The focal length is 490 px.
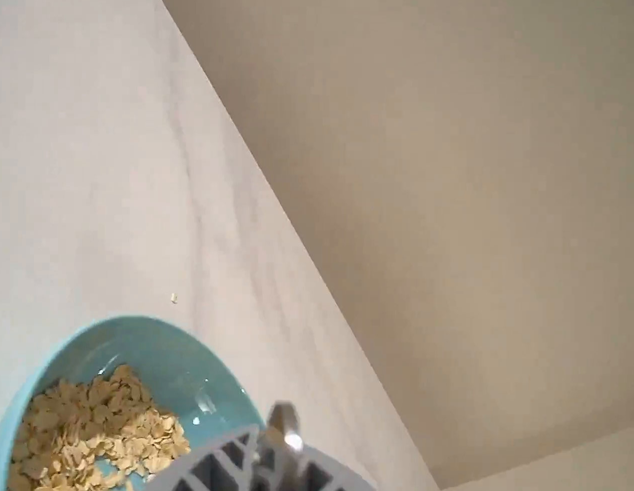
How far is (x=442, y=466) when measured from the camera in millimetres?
1334

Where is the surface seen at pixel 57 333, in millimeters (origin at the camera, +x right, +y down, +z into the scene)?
(-130, 43, 228)

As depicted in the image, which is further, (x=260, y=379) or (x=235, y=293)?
(x=235, y=293)

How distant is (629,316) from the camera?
1.103 metres

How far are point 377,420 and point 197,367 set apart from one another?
0.621 m

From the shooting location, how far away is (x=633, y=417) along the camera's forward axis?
125.5 centimetres

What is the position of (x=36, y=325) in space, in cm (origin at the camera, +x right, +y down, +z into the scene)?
(-13.5, 3.7, 21.7)

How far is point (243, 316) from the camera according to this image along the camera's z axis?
1.531ft

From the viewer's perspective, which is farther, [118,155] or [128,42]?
[128,42]

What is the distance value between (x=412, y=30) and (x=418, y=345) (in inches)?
26.24

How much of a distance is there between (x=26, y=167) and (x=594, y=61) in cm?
92.6

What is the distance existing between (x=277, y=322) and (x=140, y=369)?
323mm

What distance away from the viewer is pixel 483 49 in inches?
33.49

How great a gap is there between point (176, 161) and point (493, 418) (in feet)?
3.639

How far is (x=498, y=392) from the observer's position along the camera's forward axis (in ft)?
3.953

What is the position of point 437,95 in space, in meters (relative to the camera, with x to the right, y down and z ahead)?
(0.213, -0.265, 0.885)

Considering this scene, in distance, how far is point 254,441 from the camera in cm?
11.1

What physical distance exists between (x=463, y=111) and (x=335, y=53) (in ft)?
0.818

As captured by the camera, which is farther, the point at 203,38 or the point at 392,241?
the point at 392,241

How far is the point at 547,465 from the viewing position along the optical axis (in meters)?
1.300

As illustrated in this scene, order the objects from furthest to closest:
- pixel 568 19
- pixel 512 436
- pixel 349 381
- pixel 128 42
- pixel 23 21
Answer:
pixel 512 436 → pixel 568 19 → pixel 349 381 → pixel 128 42 → pixel 23 21

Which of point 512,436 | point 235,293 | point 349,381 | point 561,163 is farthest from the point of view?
point 512,436

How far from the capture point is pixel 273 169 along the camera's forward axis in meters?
0.940
